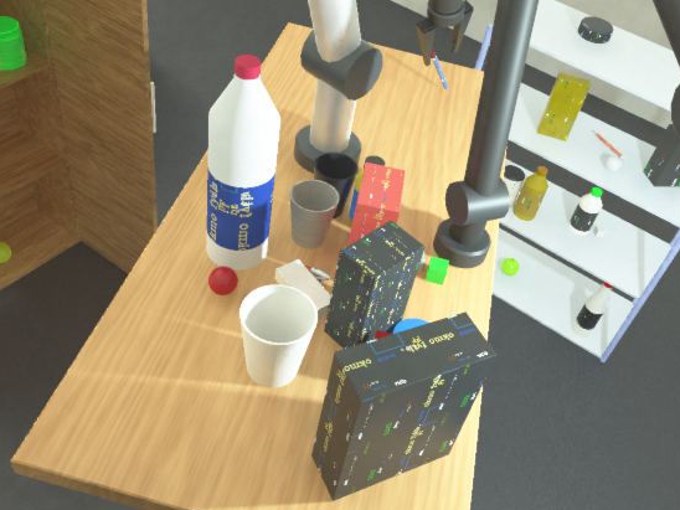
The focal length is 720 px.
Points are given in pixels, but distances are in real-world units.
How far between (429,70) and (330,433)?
37.46 inches

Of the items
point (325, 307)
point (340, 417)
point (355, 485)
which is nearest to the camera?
point (340, 417)

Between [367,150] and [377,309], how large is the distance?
0.446 m

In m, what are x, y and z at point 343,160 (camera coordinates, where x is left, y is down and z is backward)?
(-0.005, -0.146, -1.111)

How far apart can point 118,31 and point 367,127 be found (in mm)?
634

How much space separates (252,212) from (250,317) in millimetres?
151

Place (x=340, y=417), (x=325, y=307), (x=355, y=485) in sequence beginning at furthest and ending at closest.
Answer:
(x=325, y=307)
(x=355, y=485)
(x=340, y=417)

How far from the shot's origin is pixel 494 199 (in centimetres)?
102.0

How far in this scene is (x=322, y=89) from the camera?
111.6cm

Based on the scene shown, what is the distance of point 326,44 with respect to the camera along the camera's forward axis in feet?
3.389

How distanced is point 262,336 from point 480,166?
37.7 cm

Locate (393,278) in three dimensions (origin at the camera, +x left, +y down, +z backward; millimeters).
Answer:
(-66, 29, -876)

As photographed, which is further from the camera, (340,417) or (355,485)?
(355,485)

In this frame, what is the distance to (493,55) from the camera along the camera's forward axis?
35.68 inches

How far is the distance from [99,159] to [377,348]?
139.4 cm

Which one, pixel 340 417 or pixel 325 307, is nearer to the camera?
pixel 340 417

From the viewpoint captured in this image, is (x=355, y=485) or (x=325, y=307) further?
(x=325, y=307)

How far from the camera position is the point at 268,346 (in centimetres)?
81.9

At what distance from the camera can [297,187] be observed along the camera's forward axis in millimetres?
1049

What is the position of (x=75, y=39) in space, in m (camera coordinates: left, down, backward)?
(0.612, -0.499, -1.664)

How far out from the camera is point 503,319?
222.4 centimetres

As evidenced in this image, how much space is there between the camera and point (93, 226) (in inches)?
82.89

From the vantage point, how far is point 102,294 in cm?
207.5
